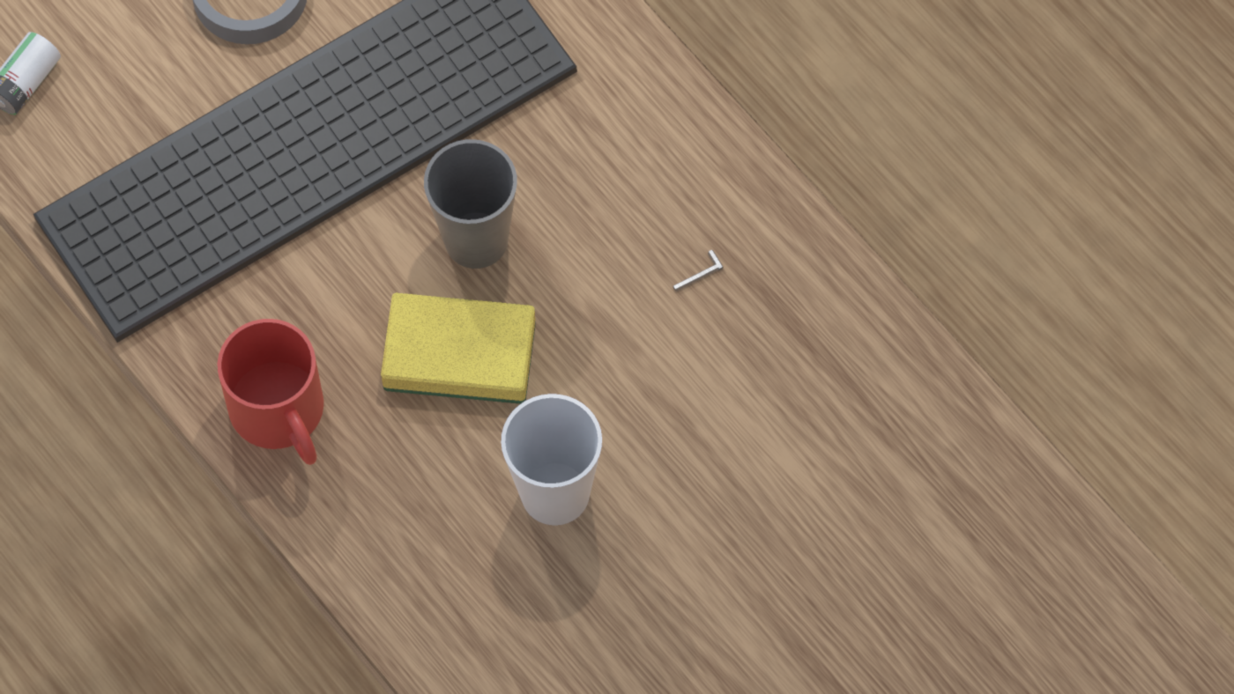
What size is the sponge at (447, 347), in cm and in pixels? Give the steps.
Physical size ≈ 11.4 cm
Opposite edges: (385, 341), (530, 355)
Size in pixels = √((530 − 385)² + (355 − 341)²) = 146 px
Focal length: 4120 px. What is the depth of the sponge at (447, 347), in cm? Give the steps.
Depth = focal length × physical size / size in pixels = 4120 × 11.4 / 146 = 321.7 cm
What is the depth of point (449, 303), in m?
3.23
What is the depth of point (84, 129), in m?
3.33
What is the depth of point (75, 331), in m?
4.28
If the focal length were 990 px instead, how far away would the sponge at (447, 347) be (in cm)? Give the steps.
Depth = focal length × physical size / size in pixels = 990 × 11.4 / 146 = 77.3 cm
